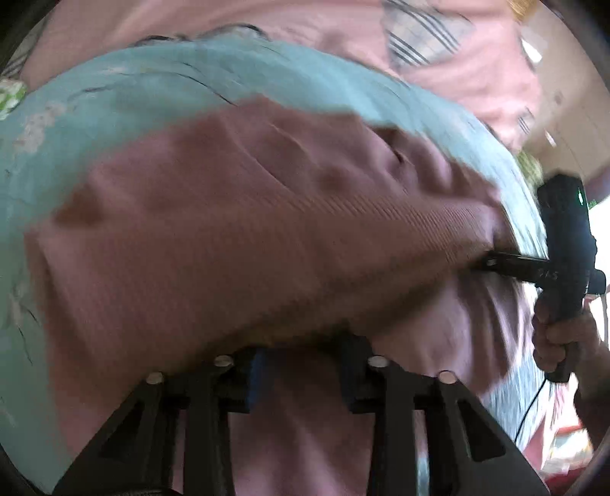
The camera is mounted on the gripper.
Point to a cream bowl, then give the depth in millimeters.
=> I can't spot any cream bowl.
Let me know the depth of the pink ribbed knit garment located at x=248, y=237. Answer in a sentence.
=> That's 95 millimetres.
